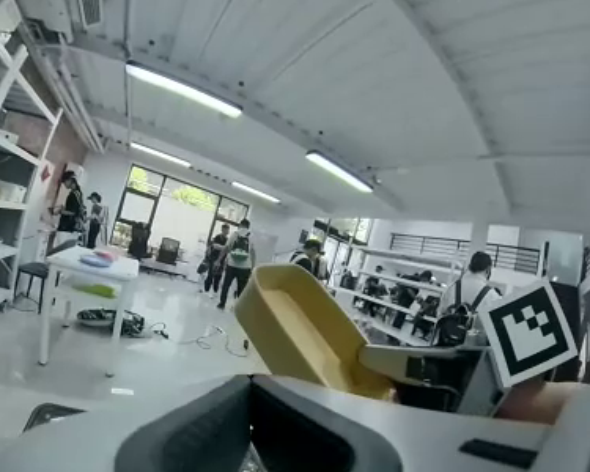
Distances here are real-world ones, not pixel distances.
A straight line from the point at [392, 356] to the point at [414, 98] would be 8.2 feet long.
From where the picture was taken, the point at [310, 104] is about 8.3 feet away.
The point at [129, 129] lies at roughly 11.2 feet from the camera.
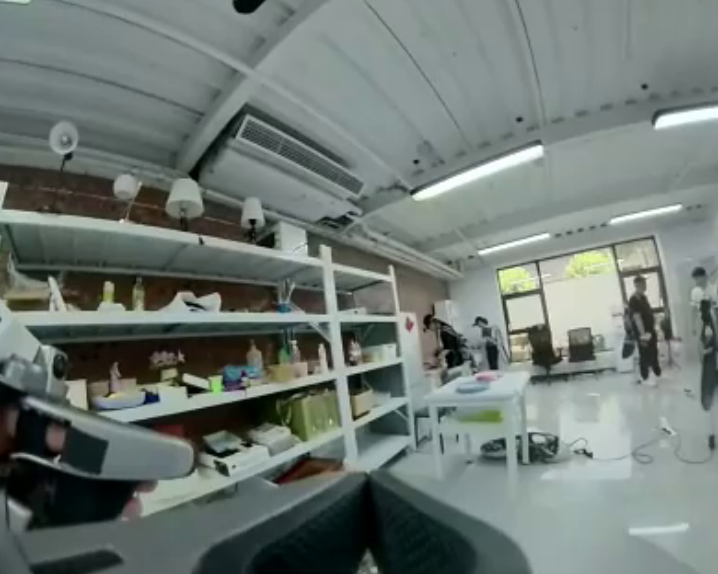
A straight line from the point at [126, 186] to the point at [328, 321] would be 4.9 feet long.
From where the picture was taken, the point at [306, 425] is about 5.3 feet away.
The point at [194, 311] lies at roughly 4.4 feet from the camera.
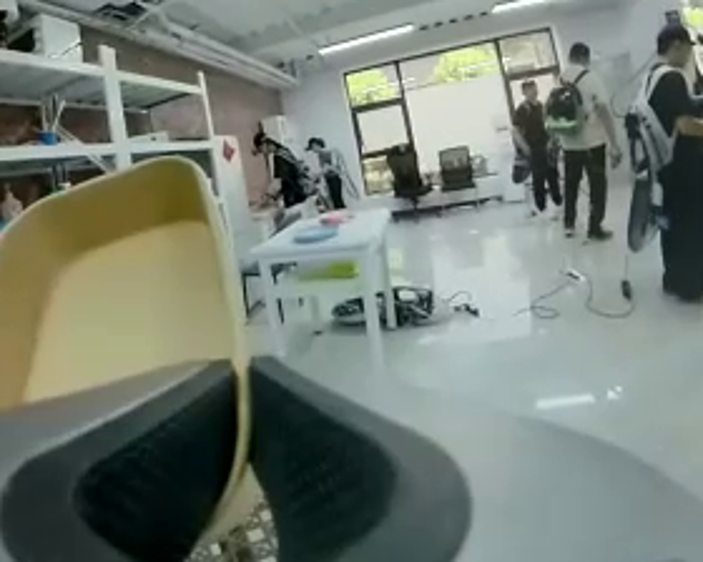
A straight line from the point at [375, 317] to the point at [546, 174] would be 11.9 feet long.
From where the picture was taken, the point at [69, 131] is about 5.9 feet away.
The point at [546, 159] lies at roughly 14.2 feet from the camera.
